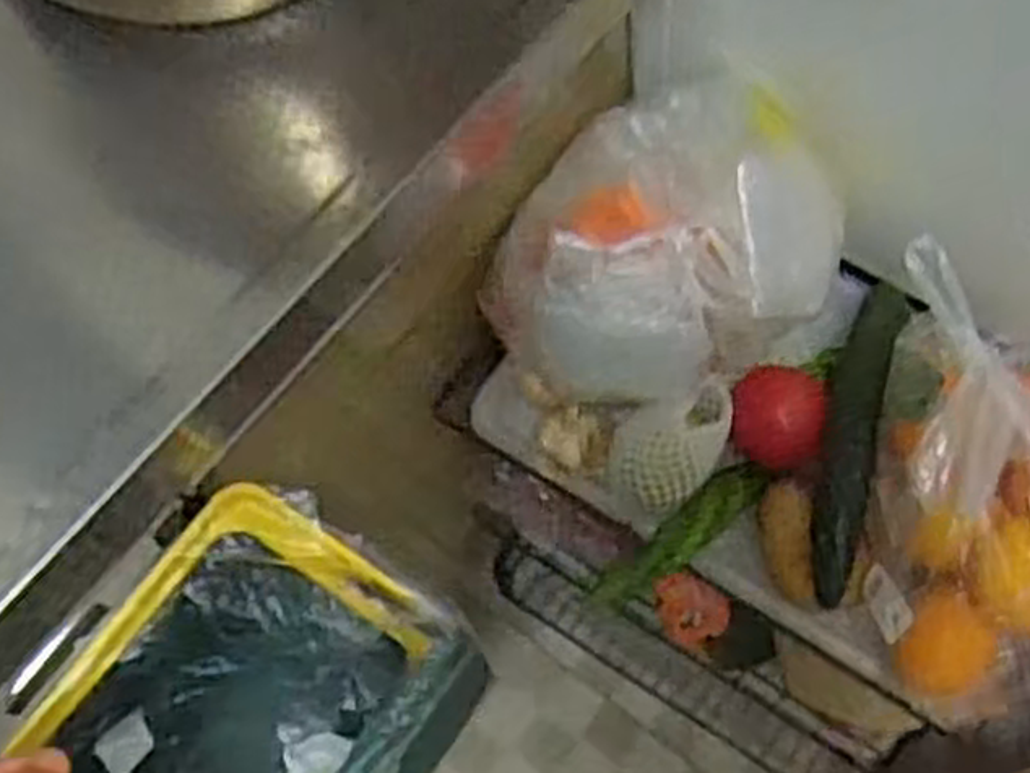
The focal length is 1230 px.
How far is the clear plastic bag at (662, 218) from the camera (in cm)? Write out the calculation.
Edges: (505, 347), (814, 151)
Actual span ≈ 21.9 cm
Apparent span = sqrt((814 - 505)^2 + (347 - 151)^2) = 366 px
Distance = focal length * actual span / apparent span = 1230 * 21.9 / 366 = 73.6 cm
